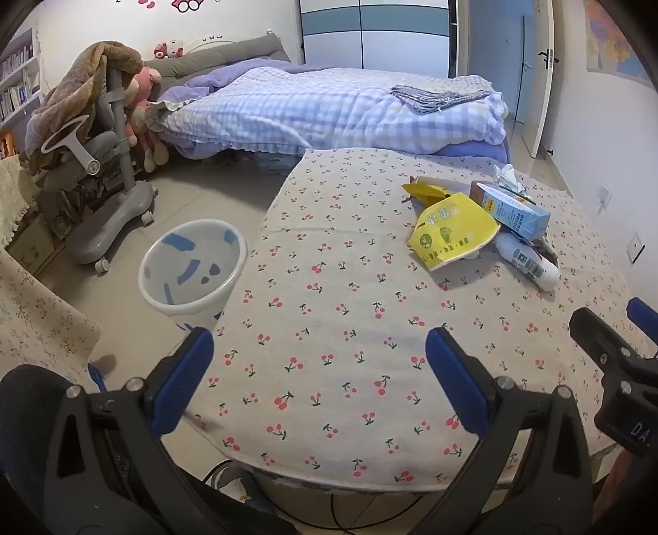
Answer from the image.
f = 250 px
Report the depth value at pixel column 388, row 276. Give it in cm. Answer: 28.2 cm
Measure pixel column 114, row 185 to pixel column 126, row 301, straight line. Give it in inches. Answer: 41.0 in
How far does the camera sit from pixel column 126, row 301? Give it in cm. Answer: 67.5 cm
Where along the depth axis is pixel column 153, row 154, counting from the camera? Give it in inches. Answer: 49.8 in
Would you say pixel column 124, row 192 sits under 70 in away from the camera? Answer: yes
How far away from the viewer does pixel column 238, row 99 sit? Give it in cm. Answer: 81.5 cm
